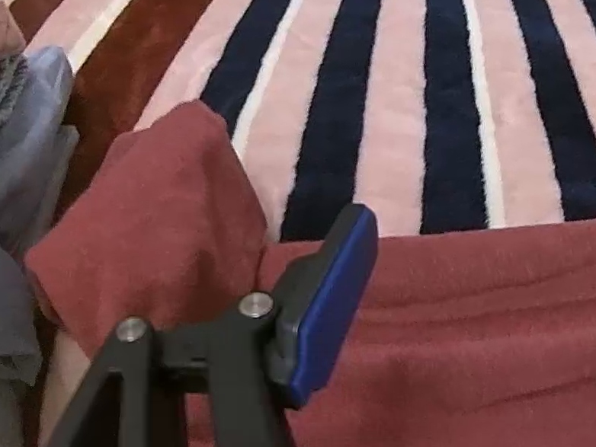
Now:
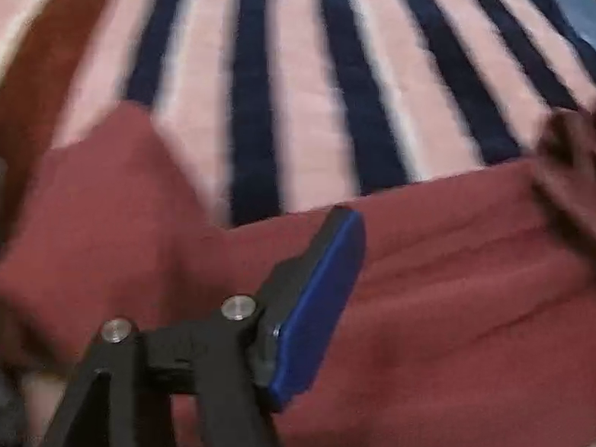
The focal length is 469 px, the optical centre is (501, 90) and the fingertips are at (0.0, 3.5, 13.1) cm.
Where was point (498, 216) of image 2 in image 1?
[565, 275]
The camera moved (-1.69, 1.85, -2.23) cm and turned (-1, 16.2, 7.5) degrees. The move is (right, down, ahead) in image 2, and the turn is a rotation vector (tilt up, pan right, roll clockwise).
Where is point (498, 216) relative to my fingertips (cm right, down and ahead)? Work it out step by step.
In image 1: (565, 275)
Lens distortion: too large to triangulate
Depth by eye: about 22.4 cm
Right of the camera: about -0.1 cm
Down from the camera: about 6.2 cm
Offset = (right, down, depth) - fingertips = (-0.1, 6.2, 22.4) - (0.0, 3.5, 13.1) = (-0.1, 2.7, 9.3) cm
Between the fingers? no
